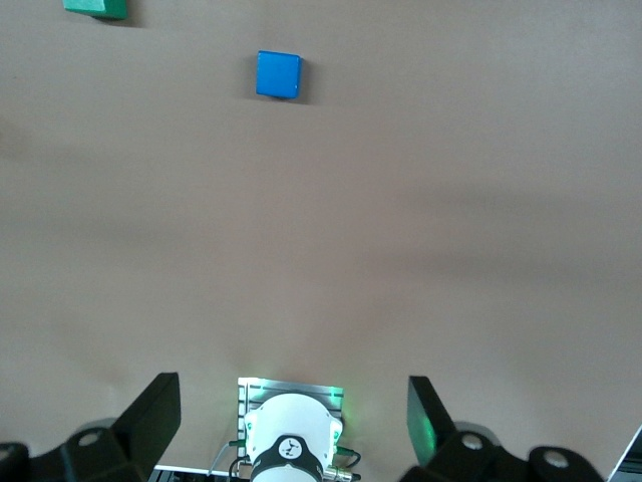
am i right that the spot at <167, 54> is further from camera than the spot at <243, 299>
No
Of the two, the spot at <184, 79> and the spot at <386, 336>, which is closest to the camera?
spot at <184, 79>
The spot at <585, 267> farther than the spot at <545, 84> by? Give it in centimetres. Number only.
10.2
Let me know the depth of the spot at <598, 41>. Give it in centimetres. Number only.
48.8
What distance is there between the spot at <598, 41> and the spot at <243, 299>? Give it in centimetres. Number only.
61.8
Please estimate how far the spot at <167, 54> lies from the spot at <386, 336>. Give it in centimetres. Number only.
54.4
